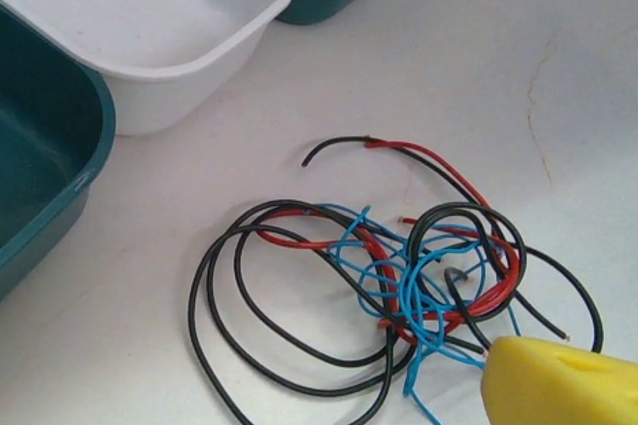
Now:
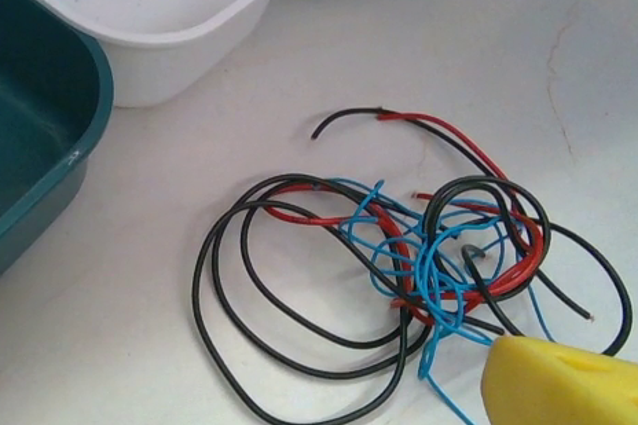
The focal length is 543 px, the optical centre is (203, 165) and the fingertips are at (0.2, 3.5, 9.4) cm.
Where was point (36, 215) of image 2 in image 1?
[42, 238]
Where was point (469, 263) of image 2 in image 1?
[450, 285]
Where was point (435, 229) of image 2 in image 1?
[417, 252]
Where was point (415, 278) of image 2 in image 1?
[400, 299]
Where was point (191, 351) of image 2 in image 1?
[187, 368]
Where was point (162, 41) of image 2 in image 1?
[161, 75]
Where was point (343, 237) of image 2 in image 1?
[331, 260]
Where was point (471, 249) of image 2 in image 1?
[454, 272]
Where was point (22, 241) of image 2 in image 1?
[28, 263]
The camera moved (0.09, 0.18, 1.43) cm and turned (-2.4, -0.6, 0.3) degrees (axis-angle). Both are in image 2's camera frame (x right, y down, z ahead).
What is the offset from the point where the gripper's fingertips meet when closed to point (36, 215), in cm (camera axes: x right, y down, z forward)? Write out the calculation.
In image 1: (42, 238)
Lens distortion: small
Corrected for the turn = (42, 238) rotated by (2.4, 0.6, -0.3) degrees = (49, 216)
Parallax in x = 49 − 36 = 13 px
Pixels from centre = 49 − 203 = -154 px
Depth = (focal length × move right − pixels from centre × move ahead) / parallax = (543 × 0.09 − (-154) × 1.43) / 13 = (48.87 − (-220.22)) / 13 = 269.09 / 13 = 20.7 cm
Right of the camera = (x − centre x) × depth / focal length = (36 − 203) × 20.7 / 543 = -6.4 cm
Down from the camera = (y − centre y) × depth / focal length = (215 − 165) × 20.7 / 543 = 1.9 cm
Offset = (right, down, depth) − fingertips = (-6.4, 1.9, 20.7) − (0.2, 3.5, 9.4) = (-6.6, -1.6, 11.3) cm
Between the fingers? no
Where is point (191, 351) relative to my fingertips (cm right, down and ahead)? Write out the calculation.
In image 1: (187, 368)
Lens distortion: small
Corrected for the turn = (187, 368) rotated by (2.4, 0.6, -0.3) degrees = (194, 342)
Parallax in y = 342 − 351 = -9 px, too small to triangulate
Depth by eye ≈ 23.3 cm
Right of the camera = (x − centre x) × depth / focal length = (191 − 203) × 23.3 / 543 = -0.5 cm
Down from the camera = (y − centre y) × depth / focal length = (351 − 165) × 23.3 / 543 = 8.0 cm
Offset = (right, down, depth) − fingertips = (-0.5, 8.0, 23.3) − (0.2, 3.5, 9.4) = (-0.7, 4.5, 13.9) cm
Between the fingers? no
